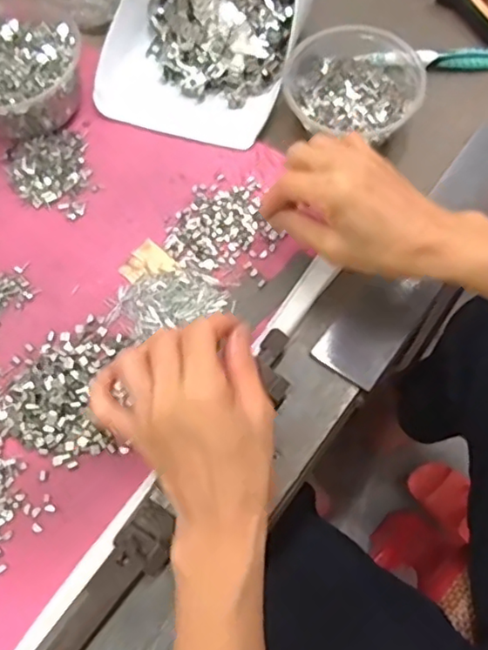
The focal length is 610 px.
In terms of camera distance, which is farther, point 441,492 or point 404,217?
point 441,492

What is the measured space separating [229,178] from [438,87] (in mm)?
195

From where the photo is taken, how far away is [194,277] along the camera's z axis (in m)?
0.452

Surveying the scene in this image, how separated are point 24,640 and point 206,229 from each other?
0.299 m

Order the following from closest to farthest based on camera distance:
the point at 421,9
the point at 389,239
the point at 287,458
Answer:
1. the point at 389,239
2. the point at 287,458
3. the point at 421,9

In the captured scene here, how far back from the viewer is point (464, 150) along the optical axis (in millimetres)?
488

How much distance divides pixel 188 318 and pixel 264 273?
0.215ft

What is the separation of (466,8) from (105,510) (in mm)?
509

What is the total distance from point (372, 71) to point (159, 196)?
204mm

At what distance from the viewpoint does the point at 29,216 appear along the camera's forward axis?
1.580 feet

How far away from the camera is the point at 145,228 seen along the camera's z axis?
1.550ft

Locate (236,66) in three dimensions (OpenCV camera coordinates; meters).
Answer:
(-0.006, -0.215, 0.503)

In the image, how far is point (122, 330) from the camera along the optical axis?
439mm

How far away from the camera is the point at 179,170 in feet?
1.609

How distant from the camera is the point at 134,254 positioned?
1.527ft

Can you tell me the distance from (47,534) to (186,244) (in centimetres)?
22.3

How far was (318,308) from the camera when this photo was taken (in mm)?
449

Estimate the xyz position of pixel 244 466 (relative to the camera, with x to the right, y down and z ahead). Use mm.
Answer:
(0, 76, 329)

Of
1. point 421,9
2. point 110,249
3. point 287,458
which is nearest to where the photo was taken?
point 287,458

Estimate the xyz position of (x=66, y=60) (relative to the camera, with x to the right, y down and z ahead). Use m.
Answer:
(-0.138, -0.206, 0.470)

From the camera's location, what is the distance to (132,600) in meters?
0.381

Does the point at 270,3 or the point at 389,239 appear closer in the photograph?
the point at 389,239
